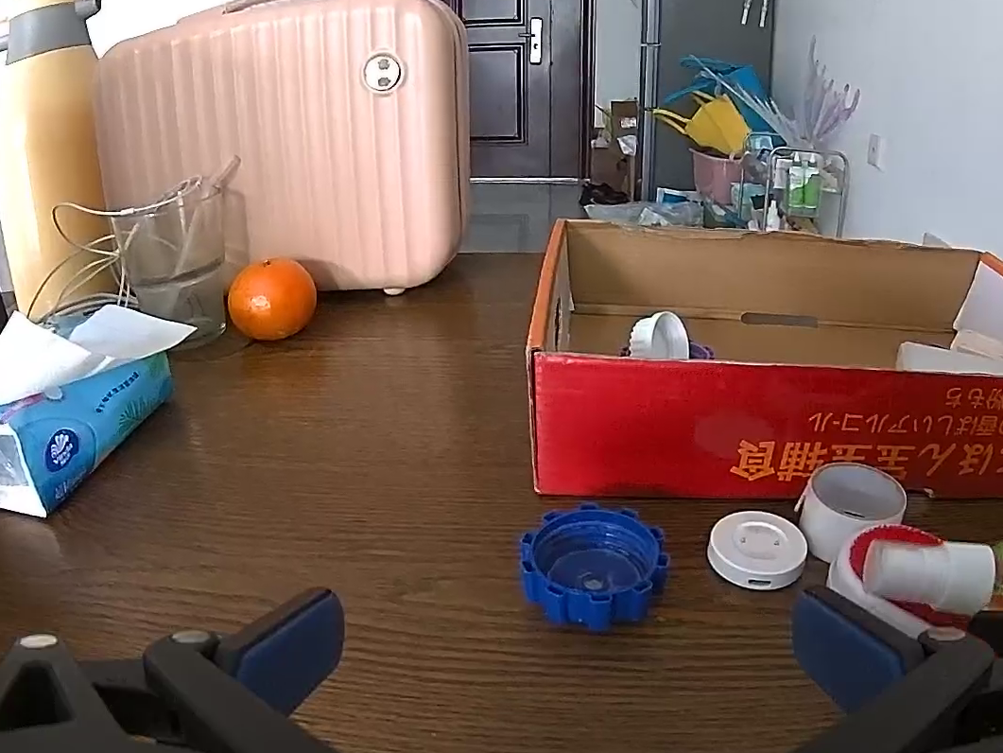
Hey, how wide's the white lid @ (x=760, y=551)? 4.0 centimeters.
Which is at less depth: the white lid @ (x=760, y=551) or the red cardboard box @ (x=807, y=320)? The white lid.
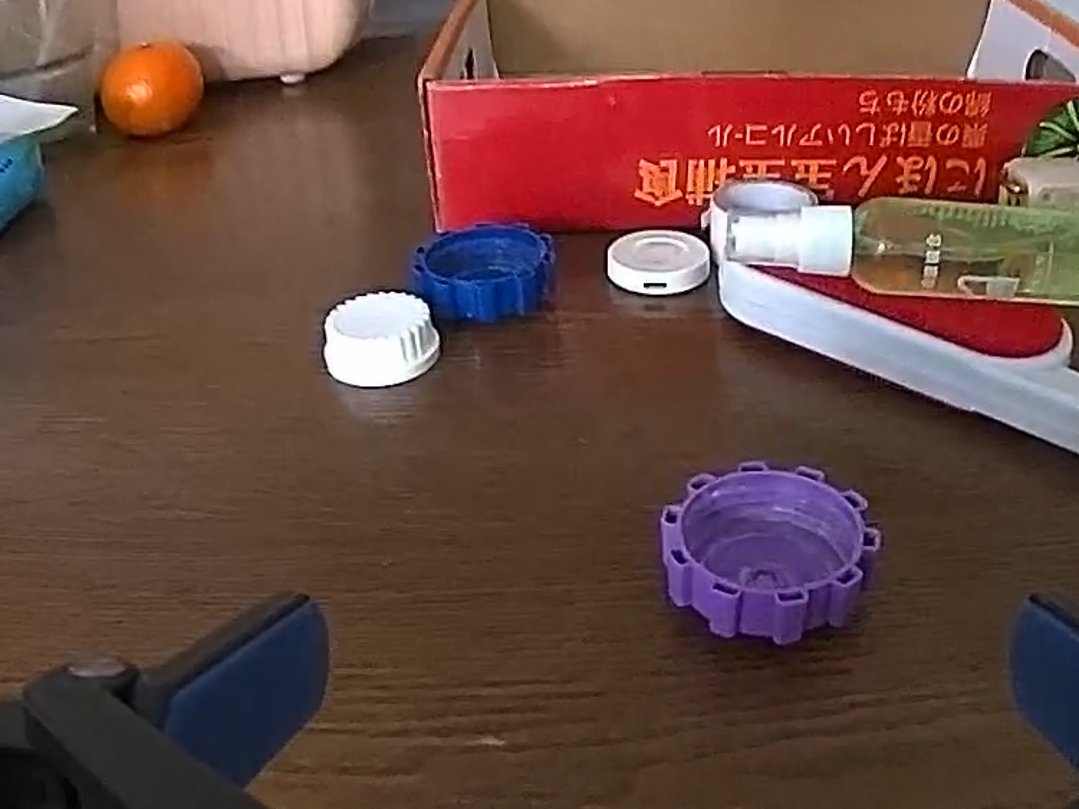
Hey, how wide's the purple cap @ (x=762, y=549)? 5.3 centimeters.
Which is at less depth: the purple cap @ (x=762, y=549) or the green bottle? The purple cap.
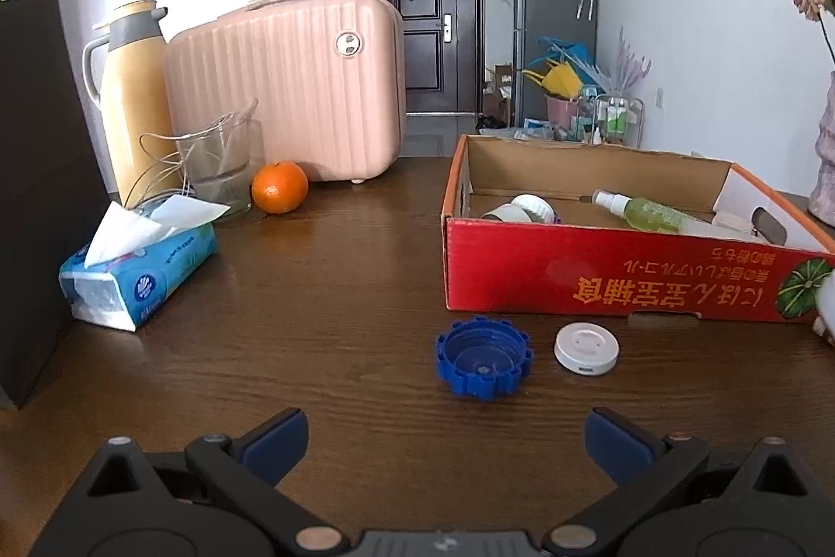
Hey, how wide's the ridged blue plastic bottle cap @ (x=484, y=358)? 5.3 centimeters.
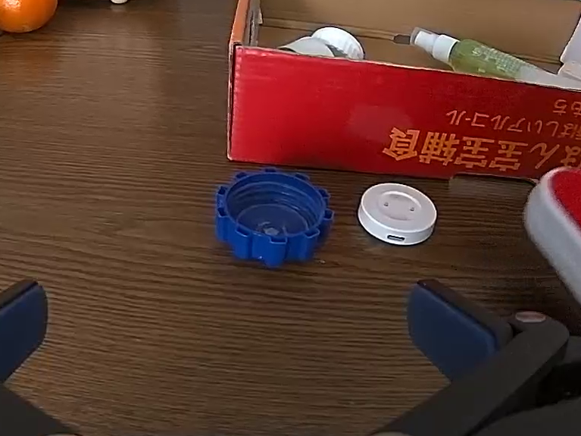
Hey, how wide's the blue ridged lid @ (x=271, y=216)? 5.4 centimeters.
